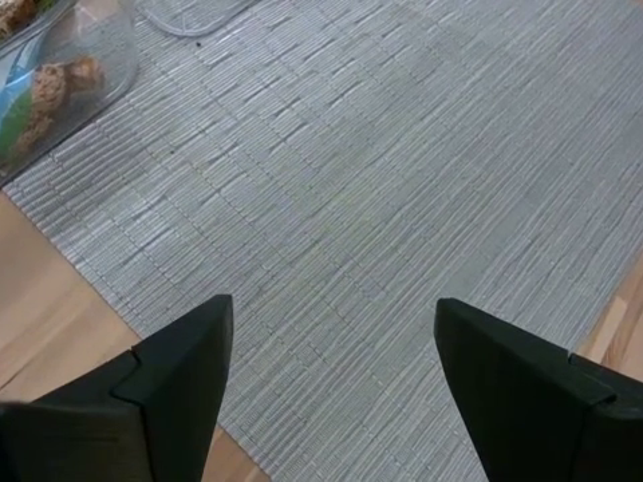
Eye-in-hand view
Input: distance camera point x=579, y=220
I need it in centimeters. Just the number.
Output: 33.0
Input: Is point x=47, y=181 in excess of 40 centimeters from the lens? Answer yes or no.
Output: no
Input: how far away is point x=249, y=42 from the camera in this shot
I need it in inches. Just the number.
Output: 12.3
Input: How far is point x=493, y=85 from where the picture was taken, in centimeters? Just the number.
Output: 35.2
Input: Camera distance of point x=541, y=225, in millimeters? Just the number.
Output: 320
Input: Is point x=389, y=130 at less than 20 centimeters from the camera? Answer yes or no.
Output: no
